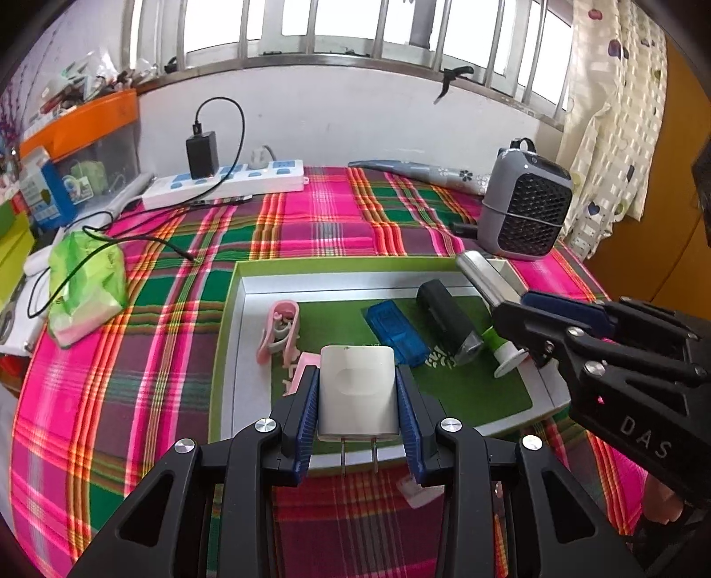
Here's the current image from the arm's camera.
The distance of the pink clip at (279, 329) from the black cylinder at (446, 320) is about 11.6 cm.
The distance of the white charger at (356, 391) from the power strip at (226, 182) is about 34.2 cm.
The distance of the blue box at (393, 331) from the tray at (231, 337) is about 10.9 cm.
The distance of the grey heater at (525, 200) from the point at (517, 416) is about 21.3 cm.
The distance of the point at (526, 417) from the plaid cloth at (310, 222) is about 28.2 cm.
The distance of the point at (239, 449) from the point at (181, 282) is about 20.8 cm.
